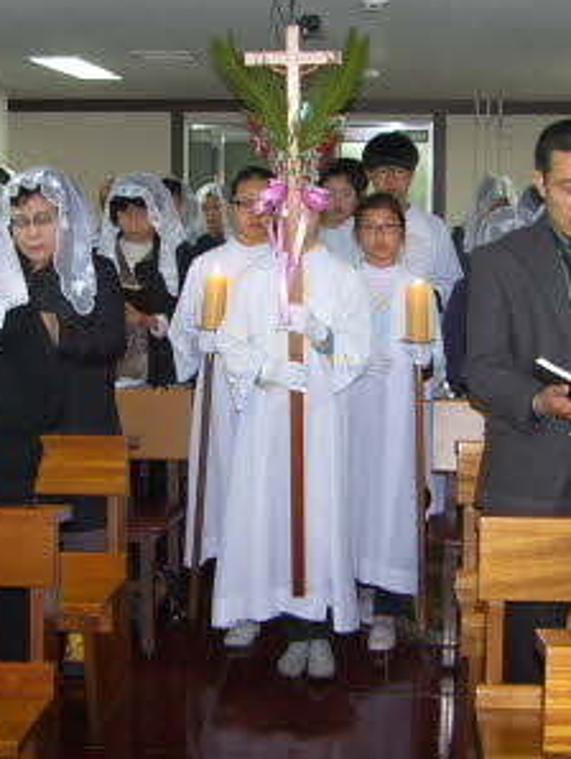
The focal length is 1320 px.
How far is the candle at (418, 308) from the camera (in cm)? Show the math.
Edge pixels: (417, 280), (419, 344)
Physical span ≈ 21.5 cm
Span in pixels = √((419 − 417)² + (344 − 280)²) = 64 px
Distance from the camera = focal length × physical span ÷ span in pixels = 1320 × 21.5 ÷ 64 = 443.4 cm
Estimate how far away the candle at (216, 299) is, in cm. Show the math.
Edge pixels: (217, 274), (211, 332)
Physical span ≈ 18.3 cm
Span in pixels = √((217 − 211)² + (332 − 274)²) = 58 px
Distance from the camera = focal length × physical span ÷ span in pixels = 1320 × 18.3 ÷ 58 = 416.5 cm
